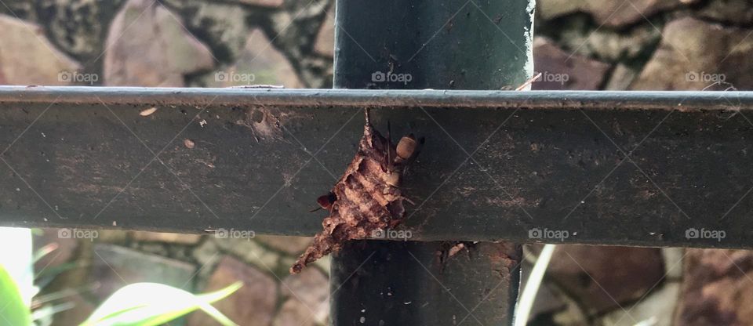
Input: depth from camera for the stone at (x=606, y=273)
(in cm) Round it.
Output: 77
